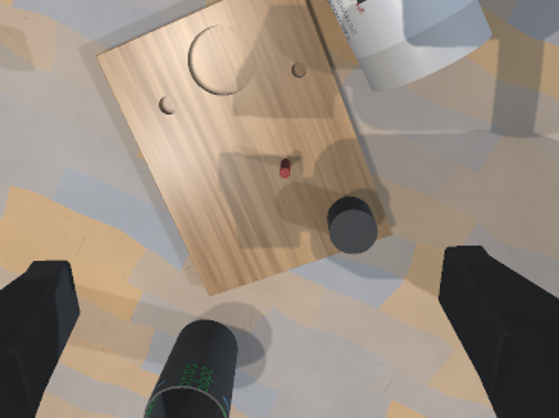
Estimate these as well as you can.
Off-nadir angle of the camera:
20°
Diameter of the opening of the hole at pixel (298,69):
0.7 centimetres
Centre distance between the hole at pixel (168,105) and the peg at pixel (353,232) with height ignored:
10.0 centimetres
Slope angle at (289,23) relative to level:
0°
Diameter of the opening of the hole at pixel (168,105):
0.9 centimetres
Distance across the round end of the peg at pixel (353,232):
2.1 centimetres
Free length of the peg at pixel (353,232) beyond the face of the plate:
1.8 centimetres
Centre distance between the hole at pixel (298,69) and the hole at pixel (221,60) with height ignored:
3.5 centimetres
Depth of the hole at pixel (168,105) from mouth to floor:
0.4 centimetres
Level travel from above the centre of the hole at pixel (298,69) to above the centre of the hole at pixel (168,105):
6.2 centimetres
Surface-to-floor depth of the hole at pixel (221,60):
0.4 centimetres
